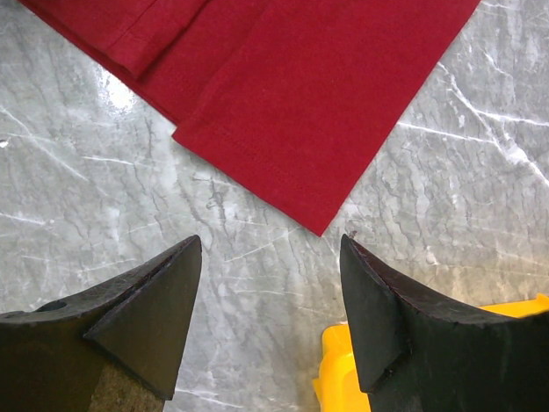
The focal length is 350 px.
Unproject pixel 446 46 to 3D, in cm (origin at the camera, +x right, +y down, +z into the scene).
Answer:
(12.4, -11.4, 24.2)

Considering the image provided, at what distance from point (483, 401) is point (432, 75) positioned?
24.8 centimetres

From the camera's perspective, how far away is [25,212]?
0.743ft

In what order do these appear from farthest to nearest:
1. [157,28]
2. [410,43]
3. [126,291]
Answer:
[410,43], [157,28], [126,291]

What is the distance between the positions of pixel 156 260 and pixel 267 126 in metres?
0.141

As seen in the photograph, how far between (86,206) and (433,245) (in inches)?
9.89

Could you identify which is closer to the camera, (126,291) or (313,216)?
(126,291)

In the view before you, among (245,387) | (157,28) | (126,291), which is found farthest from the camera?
(245,387)

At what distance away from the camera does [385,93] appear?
9.48 inches

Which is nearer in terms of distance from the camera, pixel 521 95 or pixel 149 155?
pixel 149 155

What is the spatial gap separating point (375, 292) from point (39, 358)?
0.075 m

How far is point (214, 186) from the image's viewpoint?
0.239 m

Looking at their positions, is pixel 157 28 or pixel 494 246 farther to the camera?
pixel 494 246

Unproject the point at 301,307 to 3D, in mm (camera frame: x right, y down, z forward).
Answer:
(20, 75, 256)

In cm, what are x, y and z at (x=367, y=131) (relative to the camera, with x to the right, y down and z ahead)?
(6.6, -5.3, 24.3)

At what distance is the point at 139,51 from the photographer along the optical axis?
21.8 cm

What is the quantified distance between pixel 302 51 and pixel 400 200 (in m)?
0.127

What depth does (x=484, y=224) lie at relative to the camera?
0.266 metres

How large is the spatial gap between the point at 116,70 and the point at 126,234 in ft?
0.351

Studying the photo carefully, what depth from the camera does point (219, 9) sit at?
0.222 meters

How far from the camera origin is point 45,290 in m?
0.234

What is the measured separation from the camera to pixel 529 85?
0.840 ft

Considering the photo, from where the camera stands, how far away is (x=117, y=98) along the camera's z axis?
0.224 meters
